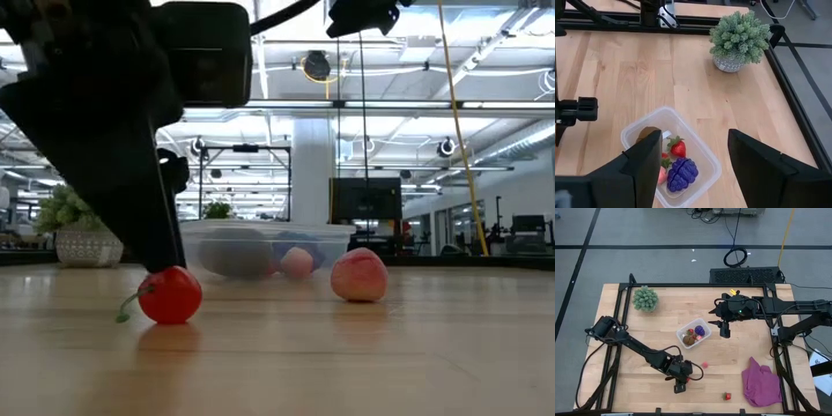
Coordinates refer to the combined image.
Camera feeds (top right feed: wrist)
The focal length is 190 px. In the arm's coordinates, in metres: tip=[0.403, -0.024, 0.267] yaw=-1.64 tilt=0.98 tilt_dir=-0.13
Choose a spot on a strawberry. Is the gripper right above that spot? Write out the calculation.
Strawberry: pixel (677, 147)
Going straight down, the gripper lands at: (668, 204)
Error right in the image ≈ 0.012 m
Error up in the image ≈ 0.096 m
Image right, in the arm's axes = (cos(yaw), sin(yaw)) = (cos(-1.64), sin(-1.64)) = (-0.069, -0.998)
Image up, in the arm's axes = (-sin(yaw), cos(yaw)) = (0.998, -0.069)
Move = error right × image right + error up × image up = 0.012 × (-0.069, -0.998) + 0.096 × (0.998, -0.069) = (0.095, -0.019) m
New position = tip + move = (0.403, -0.024) + (0.095, -0.019) = (0.498, -0.043) m
Distance to move = √(0.095² + (-0.019)²) = 0.097 m
Lined up (within 0.02 m)? 0.097 ≥ 0.02, so no
